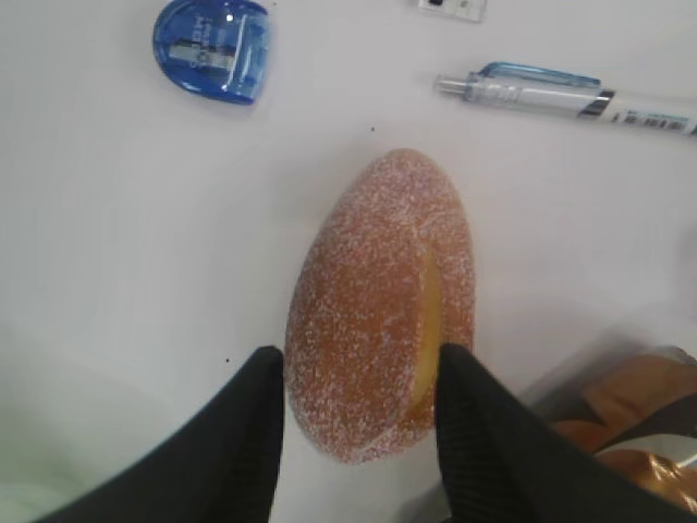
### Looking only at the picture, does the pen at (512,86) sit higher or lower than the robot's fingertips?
higher

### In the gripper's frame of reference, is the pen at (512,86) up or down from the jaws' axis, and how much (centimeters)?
up by 6

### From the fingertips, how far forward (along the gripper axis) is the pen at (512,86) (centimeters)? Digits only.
10

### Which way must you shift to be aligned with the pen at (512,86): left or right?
right

